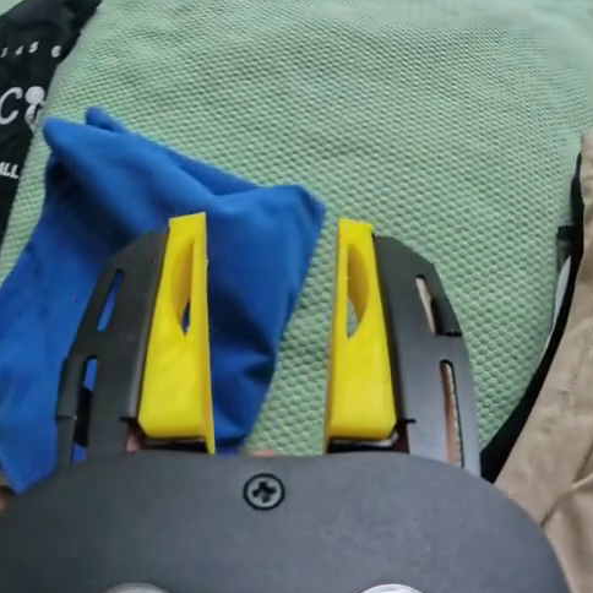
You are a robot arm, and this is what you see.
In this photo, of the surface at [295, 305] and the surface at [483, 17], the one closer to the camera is the surface at [295, 305].
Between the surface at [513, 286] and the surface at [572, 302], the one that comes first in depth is the surface at [572, 302].
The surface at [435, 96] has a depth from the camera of 28.0 centimetres.
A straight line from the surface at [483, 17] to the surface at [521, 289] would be 34.8 centimetres long.
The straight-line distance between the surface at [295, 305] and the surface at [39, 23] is 40.6 centimetres.
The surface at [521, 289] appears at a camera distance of 24.1 centimetres.
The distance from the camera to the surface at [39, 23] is 22.6 centimetres.
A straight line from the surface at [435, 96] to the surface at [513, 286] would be 19.2 centimetres long.
